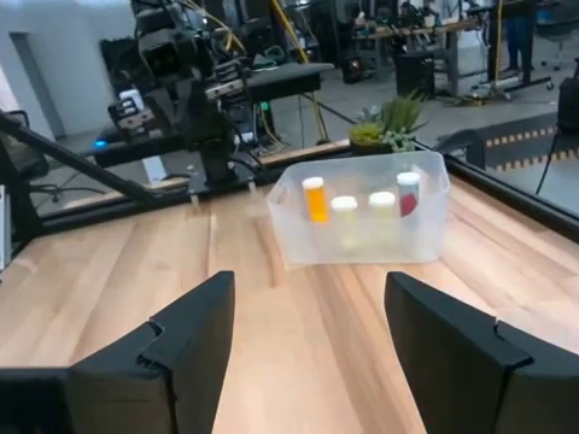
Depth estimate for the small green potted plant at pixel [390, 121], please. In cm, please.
66.5
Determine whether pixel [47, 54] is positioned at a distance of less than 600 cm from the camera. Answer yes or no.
Yes
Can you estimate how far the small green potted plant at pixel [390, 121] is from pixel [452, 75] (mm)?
4542
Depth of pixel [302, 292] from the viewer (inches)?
16.4
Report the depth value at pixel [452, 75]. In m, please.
4.600
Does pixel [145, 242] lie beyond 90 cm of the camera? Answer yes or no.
No
